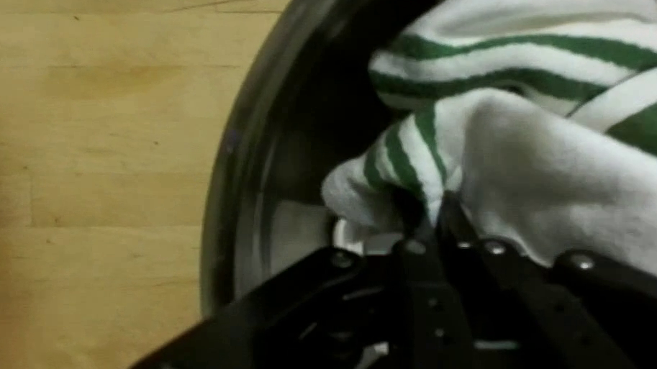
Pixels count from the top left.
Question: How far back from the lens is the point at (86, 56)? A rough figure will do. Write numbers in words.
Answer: twenty-three centimetres

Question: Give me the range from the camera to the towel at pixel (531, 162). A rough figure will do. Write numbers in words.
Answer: fifteen centimetres

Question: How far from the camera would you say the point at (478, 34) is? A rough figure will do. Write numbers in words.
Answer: sixteen centimetres

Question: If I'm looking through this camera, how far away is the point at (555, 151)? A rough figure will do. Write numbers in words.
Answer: fourteen centimetres

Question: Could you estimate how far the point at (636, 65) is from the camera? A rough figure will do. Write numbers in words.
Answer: fifteen centimetres

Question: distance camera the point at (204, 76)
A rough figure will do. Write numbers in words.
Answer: twenty-three centimetres

